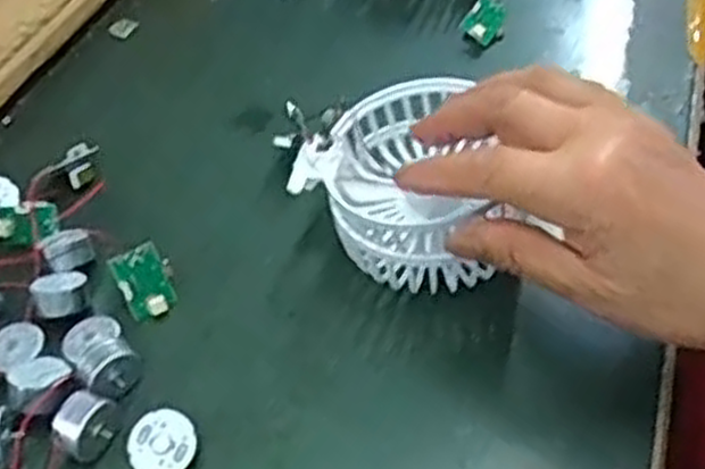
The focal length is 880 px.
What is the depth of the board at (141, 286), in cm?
39.6
